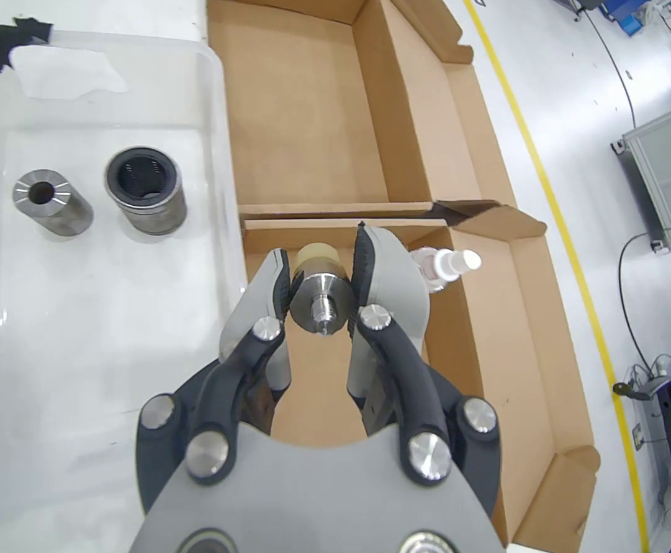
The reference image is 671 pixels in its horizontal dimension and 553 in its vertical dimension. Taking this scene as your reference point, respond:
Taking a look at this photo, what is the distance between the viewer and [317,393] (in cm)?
30.0

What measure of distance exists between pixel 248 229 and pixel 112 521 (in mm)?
256

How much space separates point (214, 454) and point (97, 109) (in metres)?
0.327

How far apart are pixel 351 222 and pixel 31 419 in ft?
0.990

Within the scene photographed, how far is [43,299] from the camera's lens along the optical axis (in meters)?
0.233

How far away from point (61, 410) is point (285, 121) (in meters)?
0.346

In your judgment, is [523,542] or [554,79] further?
[554,79]

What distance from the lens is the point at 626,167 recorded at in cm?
222.2

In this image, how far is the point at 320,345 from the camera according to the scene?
30.9 cm

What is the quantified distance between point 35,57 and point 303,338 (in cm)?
31.3

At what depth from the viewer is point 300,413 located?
0.291m

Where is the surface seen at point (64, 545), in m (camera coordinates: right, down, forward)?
(-0.209, 0.210, 0.215)

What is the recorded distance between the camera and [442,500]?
0.055 metres

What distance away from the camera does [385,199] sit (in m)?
0.370

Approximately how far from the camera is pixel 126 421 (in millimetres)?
244

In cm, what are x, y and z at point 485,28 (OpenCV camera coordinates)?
(97.6, -161.1, 172.5)

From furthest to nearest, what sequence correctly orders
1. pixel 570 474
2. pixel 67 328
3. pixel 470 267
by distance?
1. pixel 570 474
2. pixel 67 328
3. pixel 470 267

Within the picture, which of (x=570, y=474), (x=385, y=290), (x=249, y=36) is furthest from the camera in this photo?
(x=570, y=474)

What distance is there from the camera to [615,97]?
99.60 inches

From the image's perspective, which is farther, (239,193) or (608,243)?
(608,243)

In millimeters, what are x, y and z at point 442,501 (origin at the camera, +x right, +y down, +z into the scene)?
(19, 41, 55)

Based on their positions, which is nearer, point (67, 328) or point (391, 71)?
point (67, 328)

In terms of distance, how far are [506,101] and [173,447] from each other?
2.174m
